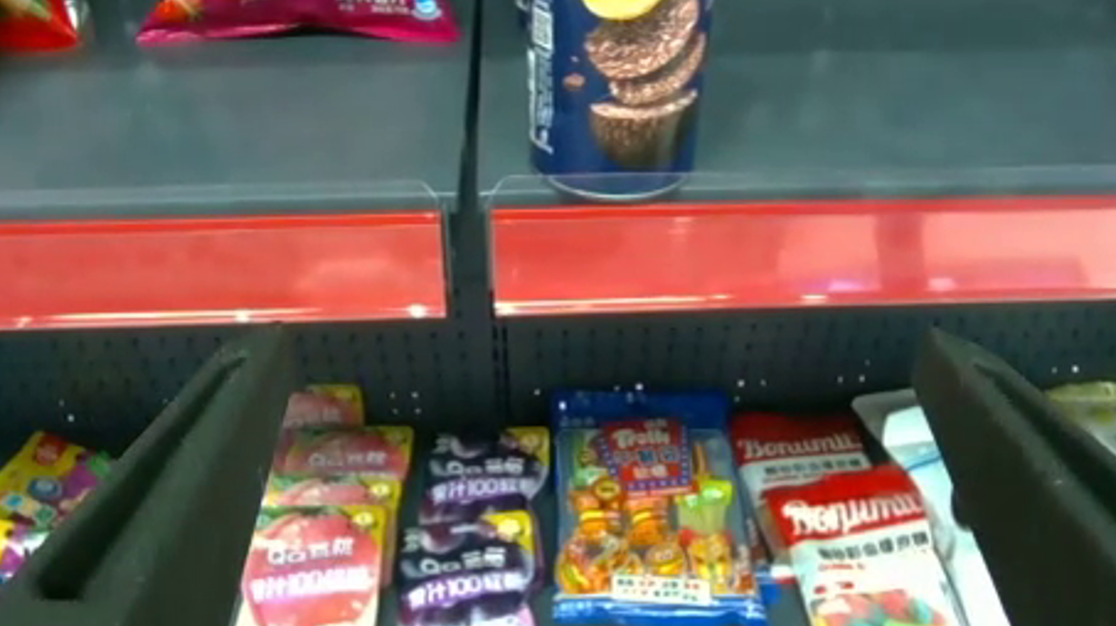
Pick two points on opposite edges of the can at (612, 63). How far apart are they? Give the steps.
True size ≈ 6.0 cm
Edge pixels: (527, 60), (702, 68)
Apparent size = √((702 - 527)² + (68 - 60)²) = 175 px
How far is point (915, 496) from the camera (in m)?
0.656
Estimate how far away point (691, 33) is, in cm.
26.9
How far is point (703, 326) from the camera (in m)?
0.749
